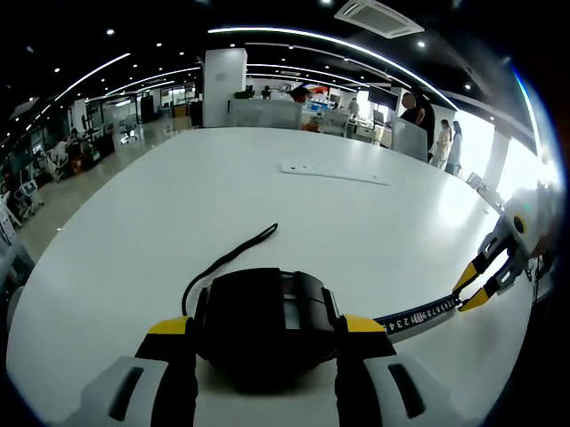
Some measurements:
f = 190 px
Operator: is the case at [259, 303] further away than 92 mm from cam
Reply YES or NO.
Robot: NO
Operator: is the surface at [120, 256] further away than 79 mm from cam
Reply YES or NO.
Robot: YES
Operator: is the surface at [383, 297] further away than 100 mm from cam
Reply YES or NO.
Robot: YES
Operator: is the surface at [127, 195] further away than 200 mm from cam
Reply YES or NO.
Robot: YES
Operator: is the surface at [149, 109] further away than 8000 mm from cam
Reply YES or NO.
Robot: NO
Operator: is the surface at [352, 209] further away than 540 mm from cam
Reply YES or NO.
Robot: NO
